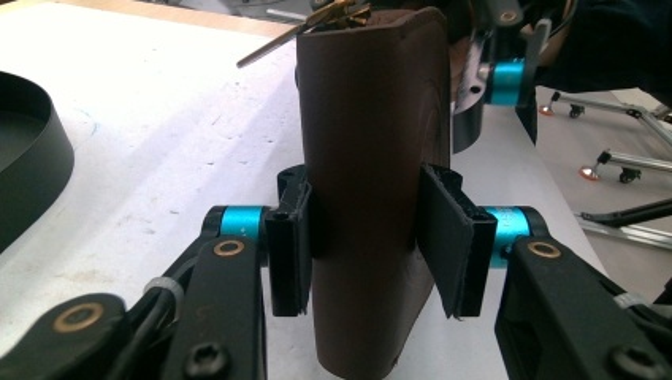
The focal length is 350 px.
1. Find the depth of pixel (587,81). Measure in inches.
10.1 inches.
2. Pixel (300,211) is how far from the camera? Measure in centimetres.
7.7 centimetres.
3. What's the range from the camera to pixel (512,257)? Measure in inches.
2.7 inches.
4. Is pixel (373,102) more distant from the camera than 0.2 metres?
No.
